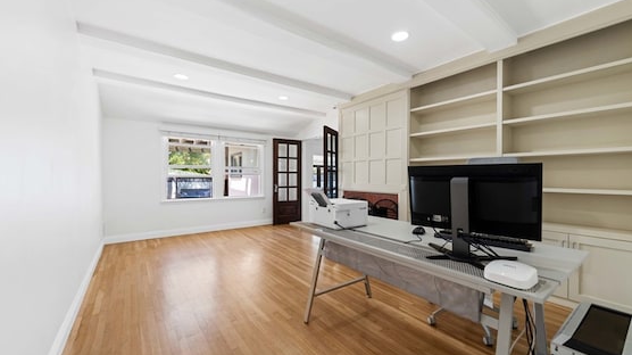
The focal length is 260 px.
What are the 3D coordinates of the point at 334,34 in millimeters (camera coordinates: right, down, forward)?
(195, -1434, 2597)

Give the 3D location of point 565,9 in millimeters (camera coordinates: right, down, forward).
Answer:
(2140, -1437, 2129)

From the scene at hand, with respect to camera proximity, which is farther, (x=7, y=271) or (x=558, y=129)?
(x=558, y=129)

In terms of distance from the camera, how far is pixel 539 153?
2487 millimetres

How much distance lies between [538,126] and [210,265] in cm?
429

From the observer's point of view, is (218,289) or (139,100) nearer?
(218,289)

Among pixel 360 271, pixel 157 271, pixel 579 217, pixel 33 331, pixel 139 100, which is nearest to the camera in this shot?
pixel 33 331

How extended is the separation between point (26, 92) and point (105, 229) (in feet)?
14.5

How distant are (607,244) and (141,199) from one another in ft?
21.6

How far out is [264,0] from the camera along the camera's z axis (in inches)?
81.6

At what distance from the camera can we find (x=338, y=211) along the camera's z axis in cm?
204

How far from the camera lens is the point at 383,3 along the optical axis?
2.08 m

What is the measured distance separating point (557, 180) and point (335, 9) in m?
2.73

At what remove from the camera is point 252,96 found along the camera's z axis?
176 inches

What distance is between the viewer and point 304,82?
3.92 metres

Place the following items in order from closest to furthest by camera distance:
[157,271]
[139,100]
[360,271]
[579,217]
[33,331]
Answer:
[33,331] → [360,271] → [579,217] → [157,271] → [139,100]

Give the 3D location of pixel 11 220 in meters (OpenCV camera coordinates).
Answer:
(-1.25, 0.17, 1.15)

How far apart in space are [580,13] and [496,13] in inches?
30.3

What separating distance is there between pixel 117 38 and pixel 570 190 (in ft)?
14.5

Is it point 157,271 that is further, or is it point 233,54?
point 157,271

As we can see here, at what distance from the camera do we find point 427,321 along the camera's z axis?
220cm

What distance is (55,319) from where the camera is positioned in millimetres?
1818

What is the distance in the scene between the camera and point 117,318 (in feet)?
7.78
